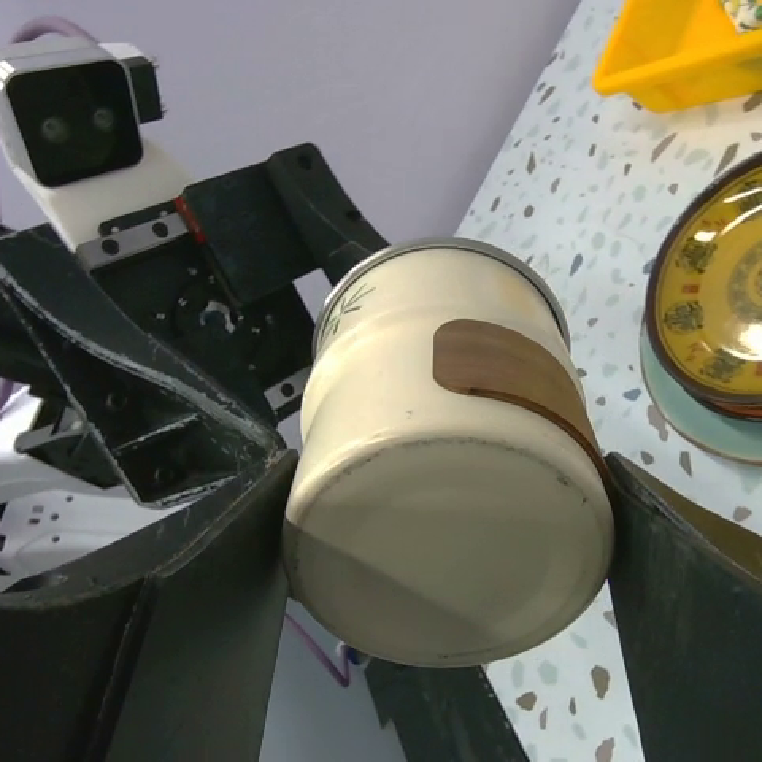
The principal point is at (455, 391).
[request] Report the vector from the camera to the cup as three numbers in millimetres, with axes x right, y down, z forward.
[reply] (-1, 20, 105)
